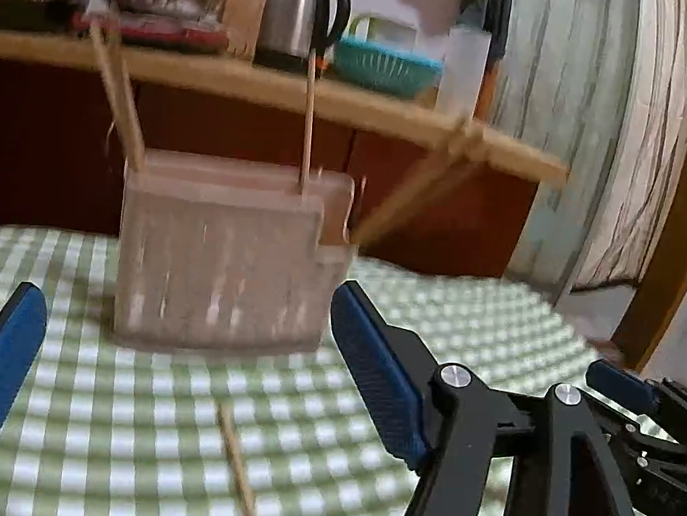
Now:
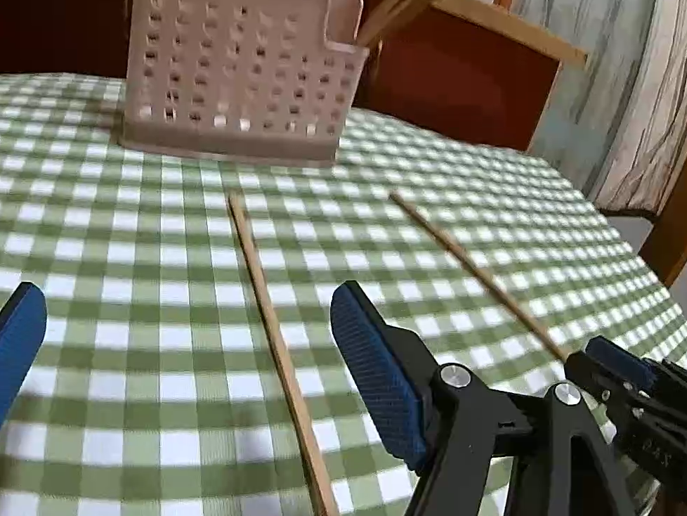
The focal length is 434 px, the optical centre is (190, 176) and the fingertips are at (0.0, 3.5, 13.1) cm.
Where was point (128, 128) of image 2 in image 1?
[119, 329]
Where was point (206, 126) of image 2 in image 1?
[195, 332]
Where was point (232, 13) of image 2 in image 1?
[222, 231]
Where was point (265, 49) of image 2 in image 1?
[254, 263]
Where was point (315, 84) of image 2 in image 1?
[303, 290]
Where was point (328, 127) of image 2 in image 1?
[314, 324]
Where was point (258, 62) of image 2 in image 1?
[247, 275]
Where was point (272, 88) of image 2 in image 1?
[261, 298]
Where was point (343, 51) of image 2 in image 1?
[332, 258]
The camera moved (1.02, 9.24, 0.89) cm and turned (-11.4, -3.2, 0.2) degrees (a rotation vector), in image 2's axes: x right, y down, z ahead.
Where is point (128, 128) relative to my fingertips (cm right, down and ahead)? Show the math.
Match in image 1: (119, 329)
Lens distortion: too large to triangulate
Depth ≈ 33.1 cm
Right of the camera = (x − centre x) × depth / focal length = (128 − 190) × 33.1 / 434 = -4.7 cm
Down from the camera = (y − centre y) × depth / focal length = (128 − 176) × 33.1 / 434 = -3.7 cm
Offset = (right, down, depth) − fingertips = (-4.7, -3.7, 33.1) − (0.0, 3.5, 13.1) = (-4.7, -7.2, 20.0) cm
Would closing now pinch that exact spot? no
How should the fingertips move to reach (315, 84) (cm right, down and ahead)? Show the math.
Match in image 1: (303, 290)
Lens distortion: too large to triangulate
Depth ≈ 31.5 cm
Right of the camera ≈ 9.5 cm
Down from the camera ≈ -7.0 cm
Offset = (right, down, depth) − fingertips = (9.5, -7.0, 31.5) − (0.0, 3.5, 13.1) = (9.5, -10.5, 18.4) cm
Would closing now pinch that exact spot? no
